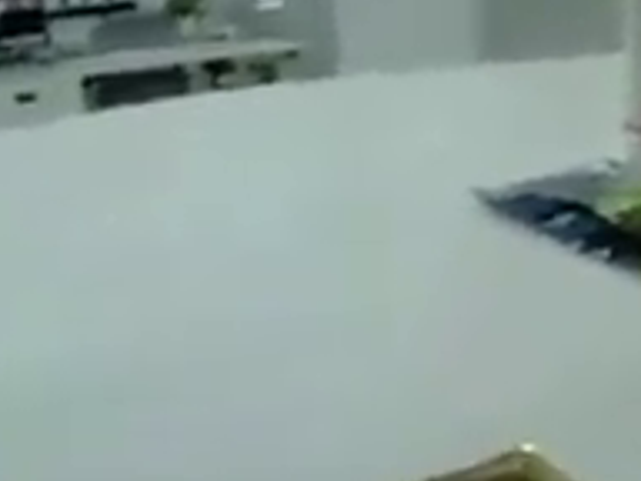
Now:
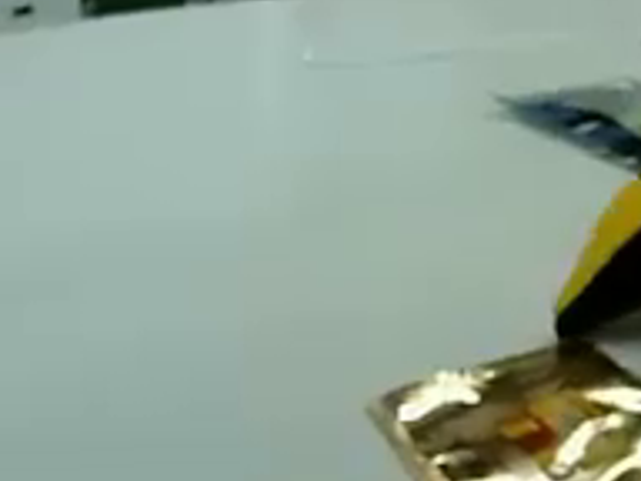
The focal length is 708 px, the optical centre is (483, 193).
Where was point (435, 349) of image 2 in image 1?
[390, 464]
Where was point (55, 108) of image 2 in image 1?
[51, 214]
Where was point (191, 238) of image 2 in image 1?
[173, 355]
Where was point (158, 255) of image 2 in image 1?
[142, 372]
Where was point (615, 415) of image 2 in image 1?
out of view
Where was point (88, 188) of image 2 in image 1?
[80, 302]
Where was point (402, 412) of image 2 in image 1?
out of view
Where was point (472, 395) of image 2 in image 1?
out of view
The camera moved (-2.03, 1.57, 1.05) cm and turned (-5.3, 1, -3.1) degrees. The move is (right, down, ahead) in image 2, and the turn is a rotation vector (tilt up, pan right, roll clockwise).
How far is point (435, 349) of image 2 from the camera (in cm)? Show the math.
In image 1: (390, 464)
Lens distortion: too large to triangulate
Depth ~ 18.1 cm
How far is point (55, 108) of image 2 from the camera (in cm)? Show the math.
In image 1: (51, 214)
Lens distortion: too large to triangulate
Depth ~ 40.8 cm
